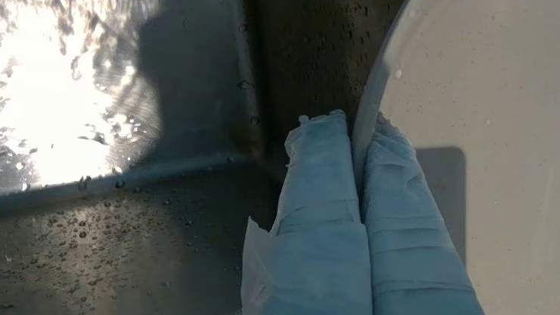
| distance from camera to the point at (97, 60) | 335 millimetres |
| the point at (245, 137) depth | 354 millimetres |
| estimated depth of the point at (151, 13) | 342 millimetres |
